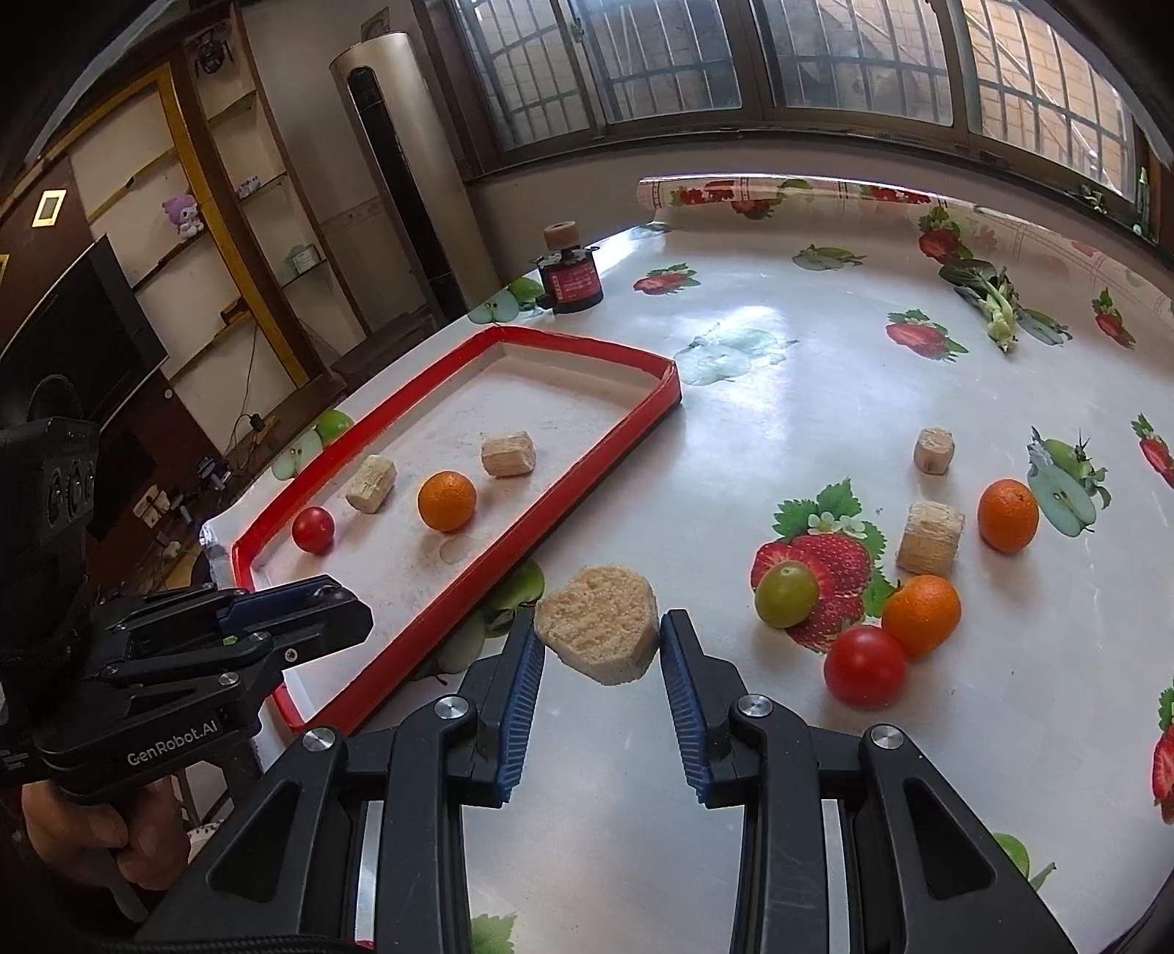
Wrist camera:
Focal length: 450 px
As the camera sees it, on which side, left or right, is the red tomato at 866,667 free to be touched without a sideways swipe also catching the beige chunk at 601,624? right
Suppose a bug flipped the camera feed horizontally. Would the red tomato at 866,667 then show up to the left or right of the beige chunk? left
